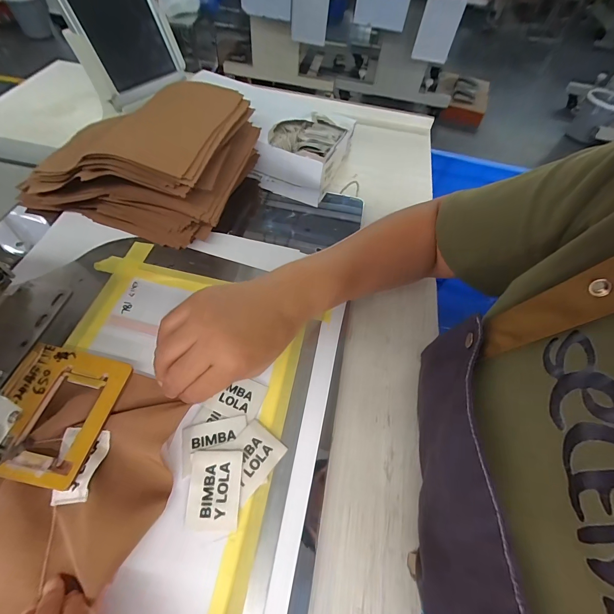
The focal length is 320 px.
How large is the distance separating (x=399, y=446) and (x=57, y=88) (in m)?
0.867

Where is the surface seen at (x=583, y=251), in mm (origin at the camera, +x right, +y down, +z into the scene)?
(174, -35, 199)

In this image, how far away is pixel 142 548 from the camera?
0.240 meters

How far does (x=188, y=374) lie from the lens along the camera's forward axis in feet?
0.771

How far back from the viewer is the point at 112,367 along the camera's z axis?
11.67 inches

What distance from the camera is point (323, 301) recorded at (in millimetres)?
287

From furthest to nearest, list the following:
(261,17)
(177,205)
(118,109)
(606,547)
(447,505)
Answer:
(261,17)
(118,109)
(177,205)
(447,505)
(606,547)

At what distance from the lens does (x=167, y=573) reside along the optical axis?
23.5cm

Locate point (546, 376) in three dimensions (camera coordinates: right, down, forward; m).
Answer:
(0.146, 0.042, 0.193)

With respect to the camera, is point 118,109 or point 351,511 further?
point 118,109

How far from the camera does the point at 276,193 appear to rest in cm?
53.6

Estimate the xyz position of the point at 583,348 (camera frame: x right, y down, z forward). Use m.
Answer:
(0.160, 0.024, 0.183)

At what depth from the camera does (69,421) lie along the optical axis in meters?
0.277

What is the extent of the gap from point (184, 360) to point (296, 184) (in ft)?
1.214

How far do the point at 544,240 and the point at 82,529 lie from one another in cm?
40.1

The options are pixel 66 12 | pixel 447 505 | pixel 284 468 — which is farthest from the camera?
pixel 66 12

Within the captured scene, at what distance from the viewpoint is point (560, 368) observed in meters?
0.190

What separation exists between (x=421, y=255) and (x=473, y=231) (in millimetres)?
66

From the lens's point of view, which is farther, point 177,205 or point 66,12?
point 66,12

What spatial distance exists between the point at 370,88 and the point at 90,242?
261.0cm

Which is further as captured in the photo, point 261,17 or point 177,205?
point 261,17

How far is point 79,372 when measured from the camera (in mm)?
291

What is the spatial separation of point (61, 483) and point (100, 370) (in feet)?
0.301
